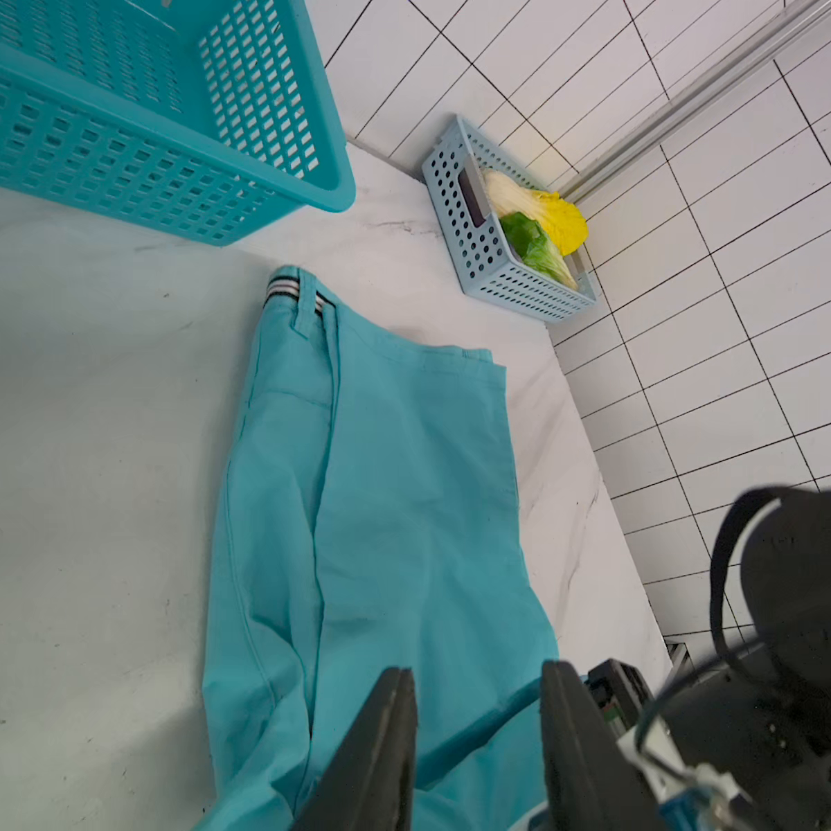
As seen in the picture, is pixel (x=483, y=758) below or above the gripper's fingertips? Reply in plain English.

In the picture, pixel (x=483, y=758) is below the gripper's fingertips.

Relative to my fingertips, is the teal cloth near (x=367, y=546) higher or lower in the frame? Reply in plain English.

In the frame, the teal cloth near (x=367, y=546) appears higher than the fingertips.

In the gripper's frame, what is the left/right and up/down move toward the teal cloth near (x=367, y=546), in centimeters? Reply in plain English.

Shift 6.3 centimetres left and 13.7 centimetres down.

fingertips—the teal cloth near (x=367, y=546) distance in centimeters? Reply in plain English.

My estimate: 24.3 centimetres.

